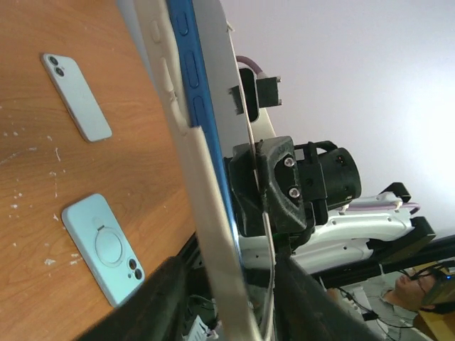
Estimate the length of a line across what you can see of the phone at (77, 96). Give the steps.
Physical size ≈ 14.8 cm
Endpoints: (55, 54), (100, 140)
Size in the image = √((100 − 55)² + (140 − 54)²) = 97 px
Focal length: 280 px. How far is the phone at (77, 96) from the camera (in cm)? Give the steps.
Distance = focal length × physical size / size in the image = 280 × 14.8 / 97 = 42.7 cm
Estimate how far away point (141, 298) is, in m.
0.06
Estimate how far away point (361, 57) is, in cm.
69.1
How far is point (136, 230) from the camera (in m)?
0.47
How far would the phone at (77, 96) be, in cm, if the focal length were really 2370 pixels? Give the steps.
Distance = focal length × physical size / size in the image = 2370 × 14.8 / 97 = 361.6 cm
